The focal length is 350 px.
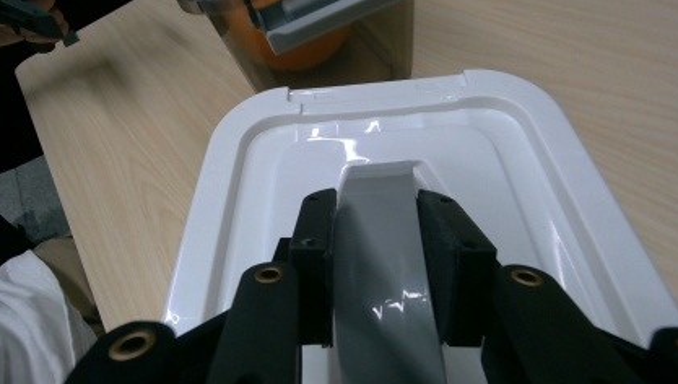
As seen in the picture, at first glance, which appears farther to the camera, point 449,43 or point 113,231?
point 449,43

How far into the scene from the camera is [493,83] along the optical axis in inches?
7.01

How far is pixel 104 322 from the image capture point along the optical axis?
23.7 cm

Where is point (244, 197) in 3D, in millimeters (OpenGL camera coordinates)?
(-44, -3, -165)

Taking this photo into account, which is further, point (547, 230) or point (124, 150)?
point (124, 150)

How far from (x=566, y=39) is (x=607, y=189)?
0.732 ft

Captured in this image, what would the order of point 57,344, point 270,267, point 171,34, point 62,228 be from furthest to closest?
point 62,228
point 171,34
point 57,344
point 270,267

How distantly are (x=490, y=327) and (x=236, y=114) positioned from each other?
0.158 m

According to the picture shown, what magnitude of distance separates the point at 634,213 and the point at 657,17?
197 millimetres

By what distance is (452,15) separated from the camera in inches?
13.63

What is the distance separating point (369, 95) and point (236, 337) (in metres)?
0.155

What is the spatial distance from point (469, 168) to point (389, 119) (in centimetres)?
4.7

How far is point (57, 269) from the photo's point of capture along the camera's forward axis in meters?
0.379

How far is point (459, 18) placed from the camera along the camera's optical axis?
34.0 centimetres

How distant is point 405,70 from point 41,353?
0.396m

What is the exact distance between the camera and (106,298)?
0.813 ft

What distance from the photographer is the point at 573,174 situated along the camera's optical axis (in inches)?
5.47

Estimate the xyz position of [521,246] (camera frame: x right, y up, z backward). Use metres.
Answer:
(0.069, -0.021, -0.133)

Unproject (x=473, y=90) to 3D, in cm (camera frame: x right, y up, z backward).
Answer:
(6.8, 5.2, -17.8)

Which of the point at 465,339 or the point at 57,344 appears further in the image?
the point at 57,344

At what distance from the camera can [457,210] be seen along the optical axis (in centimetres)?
8.7

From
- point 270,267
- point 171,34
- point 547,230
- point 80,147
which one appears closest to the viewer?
point 270,267

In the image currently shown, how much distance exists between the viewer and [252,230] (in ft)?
0.507
